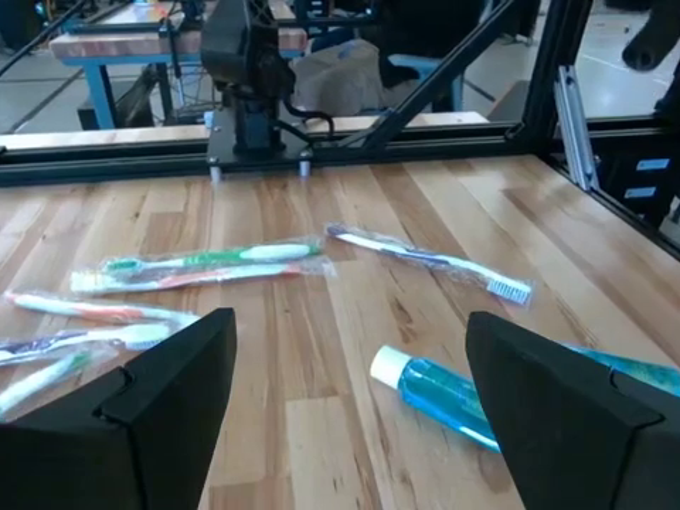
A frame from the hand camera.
How much more must the gripper move forward for its fingers to be level with the toothbrush near [505, 288]?
Answer: 24.1 cm
What lateral offset separates the white cap near [388, 363] from the gripper's fingertips?
Answer: right by 3.6 cm
Compute the distance along the gripper's forward axis from the finger tips to the white cap near [388, 363].
Answer: 15.2 cm
Should the TCP slide left or right to align with the toothbrush near [505, 288]?
Answer: right
Looking through the wrist camera, do I go up or down to face the white cap near [388, 363] head-on?
Answer: down
